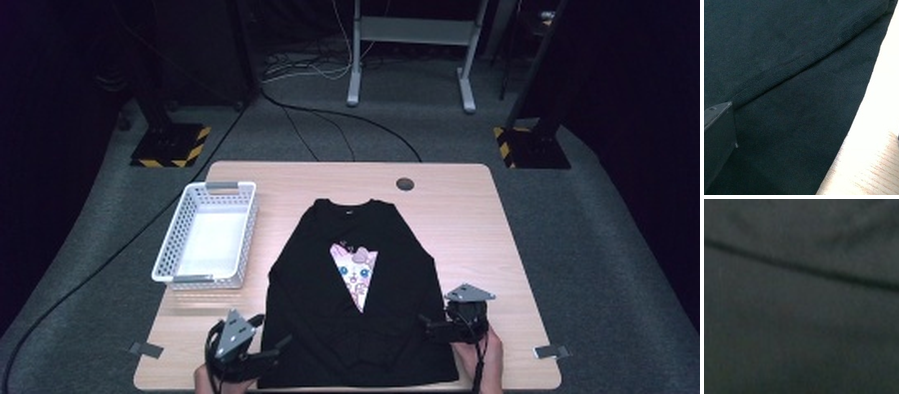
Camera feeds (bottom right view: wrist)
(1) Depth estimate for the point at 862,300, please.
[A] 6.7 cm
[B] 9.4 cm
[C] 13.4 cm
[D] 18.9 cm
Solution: D
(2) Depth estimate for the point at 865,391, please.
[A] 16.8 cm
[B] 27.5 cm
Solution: A
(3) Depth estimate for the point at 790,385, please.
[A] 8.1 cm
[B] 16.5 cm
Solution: B
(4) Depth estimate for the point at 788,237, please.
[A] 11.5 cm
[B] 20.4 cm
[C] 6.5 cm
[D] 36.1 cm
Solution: B
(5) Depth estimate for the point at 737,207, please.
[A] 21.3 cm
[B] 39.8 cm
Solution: A
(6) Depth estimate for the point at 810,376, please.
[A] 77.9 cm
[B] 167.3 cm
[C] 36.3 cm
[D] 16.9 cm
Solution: D
